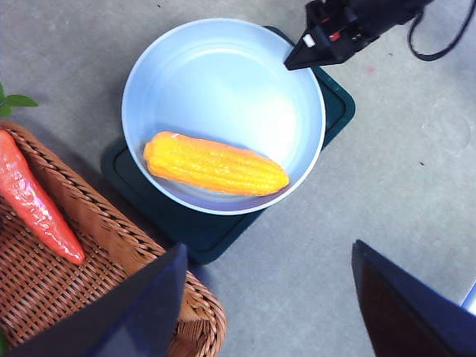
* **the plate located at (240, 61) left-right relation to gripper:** Left
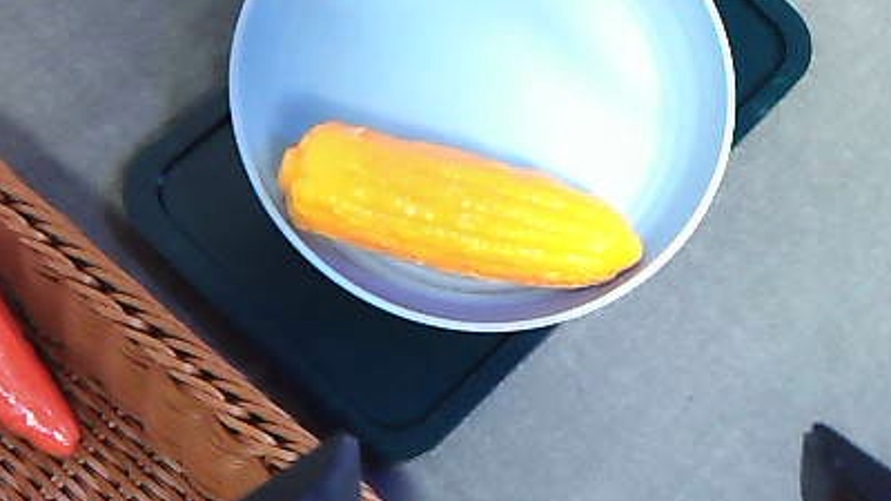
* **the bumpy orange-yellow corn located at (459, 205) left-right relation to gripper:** Left
